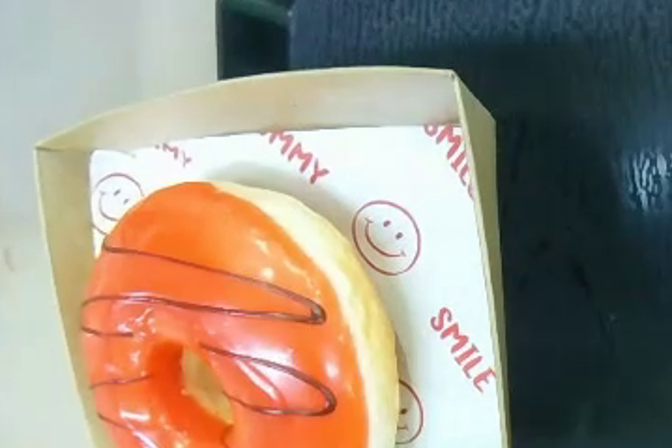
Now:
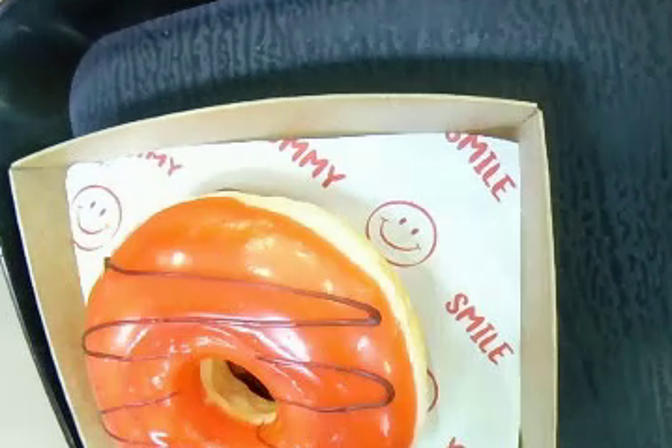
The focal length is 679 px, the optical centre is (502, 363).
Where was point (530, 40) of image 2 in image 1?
[616, 4]
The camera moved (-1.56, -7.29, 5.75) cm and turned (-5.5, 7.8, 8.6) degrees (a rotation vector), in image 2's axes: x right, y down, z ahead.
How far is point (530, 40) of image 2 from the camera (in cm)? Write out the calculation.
Same point in image 1: (616, 4)
Lens distortion: too large to triangulate
Estimated depth ≈ 14.3 cm
